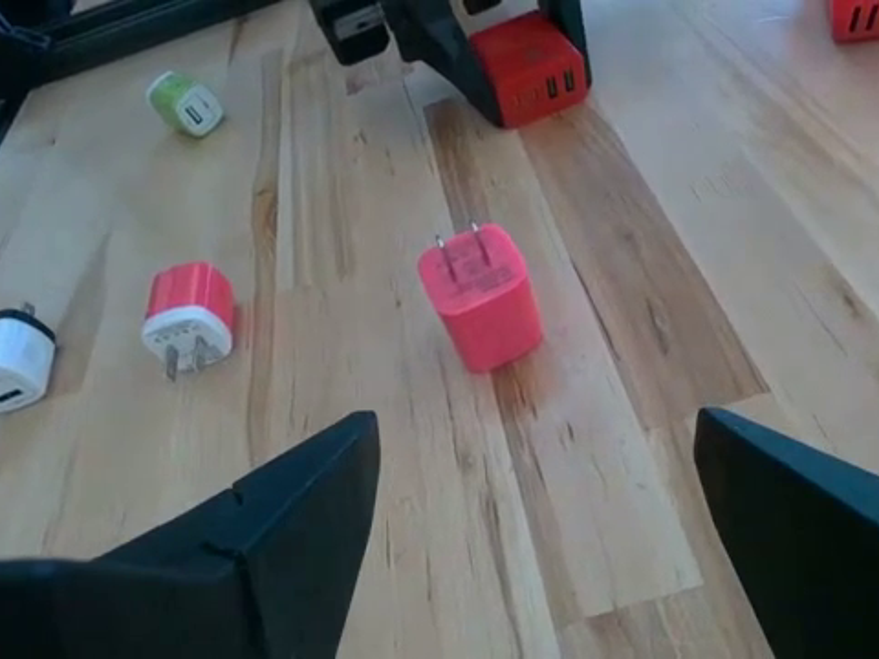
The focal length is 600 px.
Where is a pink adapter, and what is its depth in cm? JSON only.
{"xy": [482, 301], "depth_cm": 19.3}
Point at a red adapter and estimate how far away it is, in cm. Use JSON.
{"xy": [526, 77], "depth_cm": 29.4}
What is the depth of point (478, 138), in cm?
31.0
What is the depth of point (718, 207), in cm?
24.4
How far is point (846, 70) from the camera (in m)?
0.28
